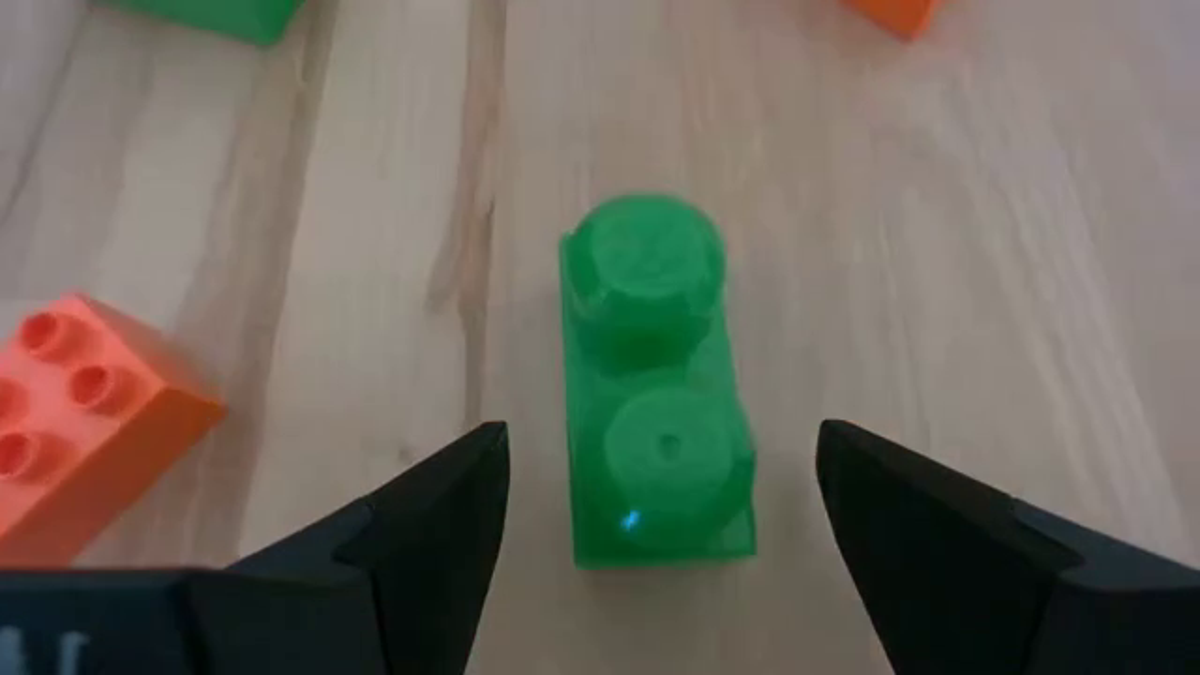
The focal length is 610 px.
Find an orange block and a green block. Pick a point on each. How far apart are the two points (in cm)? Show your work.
Orange block: at (74, 422), depth ≈ 10.9 cm
Green block: at (655, 392), depth ≈ 9.0 cm
Offset across the image ≈ 10.4 cm
Depth offset = 10.9 - 9.0 = 1.9 cm
Distance = √(offset across the image² + depth offset²) = √(10.4² + 1.9²) = 10.6 cm
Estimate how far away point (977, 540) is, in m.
0.066
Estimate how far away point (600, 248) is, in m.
0.097
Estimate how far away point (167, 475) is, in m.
0.123
